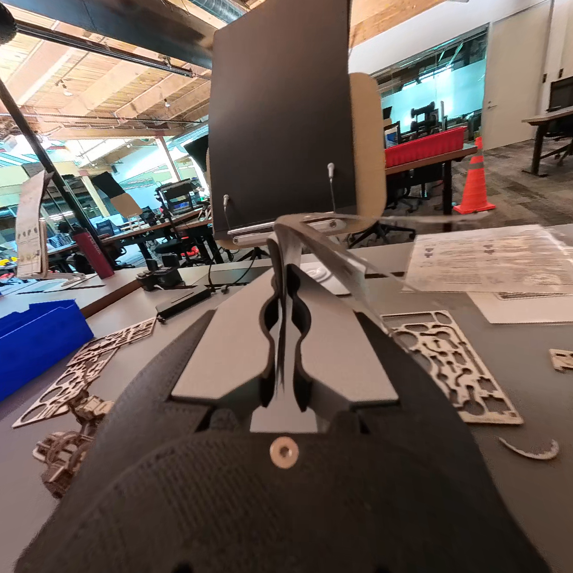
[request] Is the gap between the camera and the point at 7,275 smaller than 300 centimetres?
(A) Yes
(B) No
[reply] (B) No
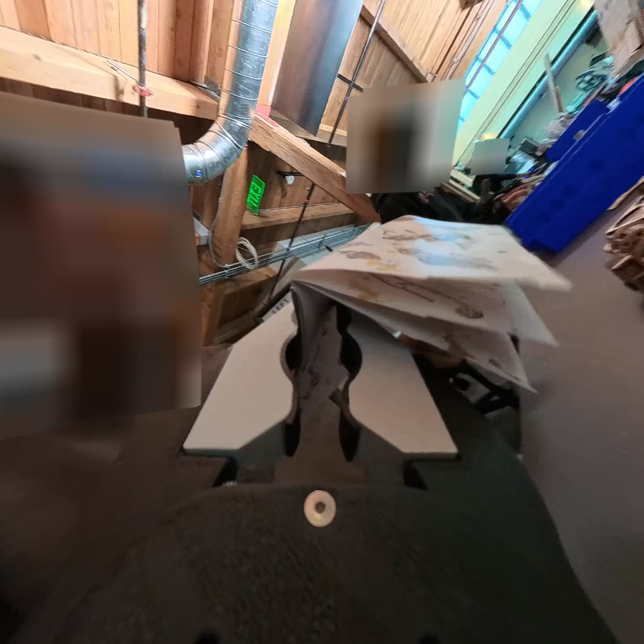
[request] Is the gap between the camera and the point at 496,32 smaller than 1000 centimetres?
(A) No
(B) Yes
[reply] (B) Yes
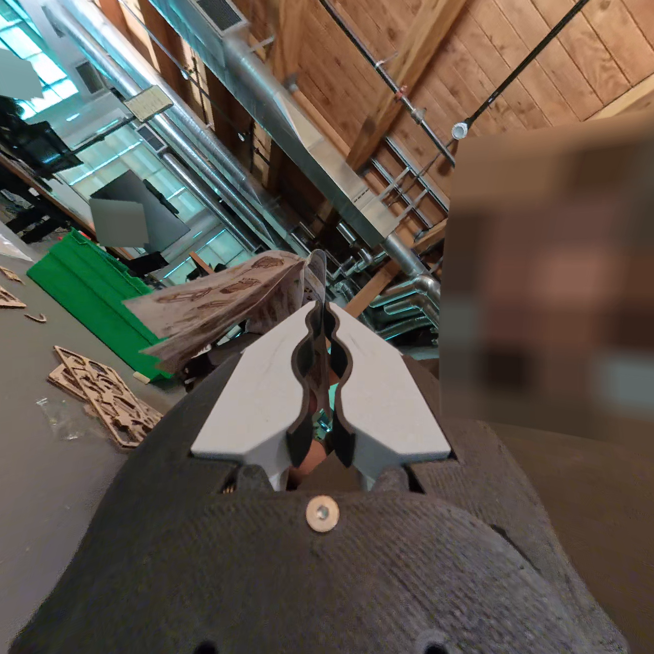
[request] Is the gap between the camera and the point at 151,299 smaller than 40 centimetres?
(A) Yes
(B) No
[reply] (A) Yes
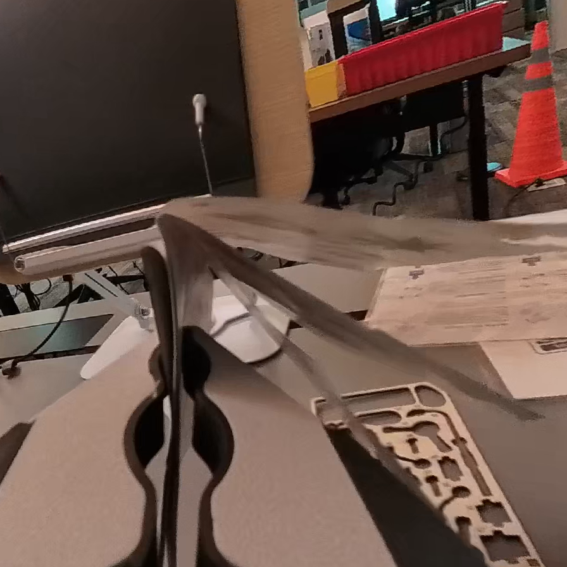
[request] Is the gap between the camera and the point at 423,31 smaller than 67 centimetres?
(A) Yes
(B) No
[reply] (B) No
